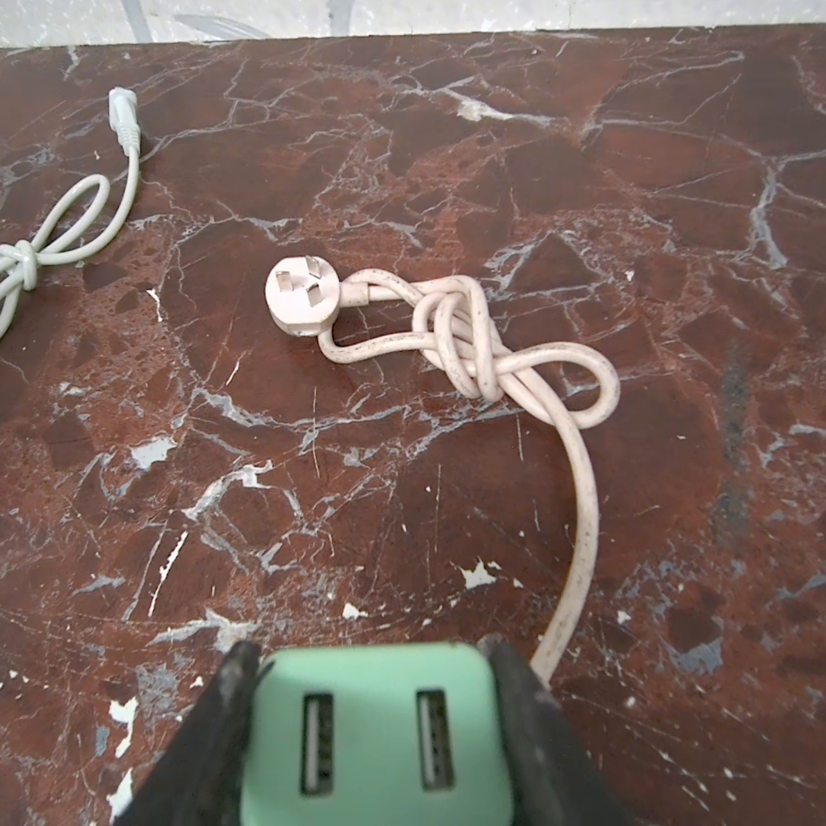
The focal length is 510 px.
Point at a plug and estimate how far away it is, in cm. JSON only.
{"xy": [303, 286], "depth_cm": 24.9}
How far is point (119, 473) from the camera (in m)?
0.241
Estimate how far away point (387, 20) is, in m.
0.454
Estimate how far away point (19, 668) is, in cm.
20.1
